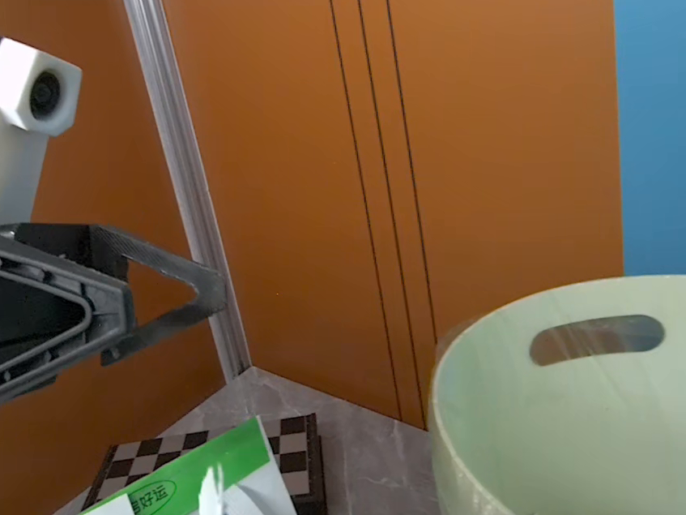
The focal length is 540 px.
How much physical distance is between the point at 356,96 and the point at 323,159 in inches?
3.83

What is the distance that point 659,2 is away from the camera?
48.4cm

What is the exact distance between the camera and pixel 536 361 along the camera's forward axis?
442mm

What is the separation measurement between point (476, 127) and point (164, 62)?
19.81 inches

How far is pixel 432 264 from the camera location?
701mm

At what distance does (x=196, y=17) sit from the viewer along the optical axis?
776 mm

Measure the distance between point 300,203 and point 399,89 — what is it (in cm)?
22.5

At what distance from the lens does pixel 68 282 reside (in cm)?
16.3

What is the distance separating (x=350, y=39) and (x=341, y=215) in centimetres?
21.4

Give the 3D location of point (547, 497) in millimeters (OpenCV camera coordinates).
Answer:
(149, 173, 472)

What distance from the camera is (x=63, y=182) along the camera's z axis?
737 millimetres

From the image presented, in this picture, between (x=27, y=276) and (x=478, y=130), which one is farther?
(x=478, y=130)

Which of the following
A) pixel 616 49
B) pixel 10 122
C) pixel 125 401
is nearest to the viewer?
pixel 10 122

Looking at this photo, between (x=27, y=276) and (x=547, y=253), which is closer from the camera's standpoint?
(x=27, y=276)

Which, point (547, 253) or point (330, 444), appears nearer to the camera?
point (547, 253)

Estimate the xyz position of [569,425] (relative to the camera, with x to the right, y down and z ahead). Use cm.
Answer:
(16.2, 11.7, 46.1)

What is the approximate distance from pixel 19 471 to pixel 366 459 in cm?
50.0

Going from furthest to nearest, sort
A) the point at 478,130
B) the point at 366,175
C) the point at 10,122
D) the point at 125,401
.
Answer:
1. the point at 125,401
2. the point at 366,175
3. the point at 478,130
4. the point at 10,122

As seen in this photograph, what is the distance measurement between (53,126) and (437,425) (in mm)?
245

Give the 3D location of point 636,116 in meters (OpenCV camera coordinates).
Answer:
(0.236, -0.112, 0.525)

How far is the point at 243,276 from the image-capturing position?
0.94m

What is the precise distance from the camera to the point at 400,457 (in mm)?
747

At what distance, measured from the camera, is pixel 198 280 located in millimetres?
234
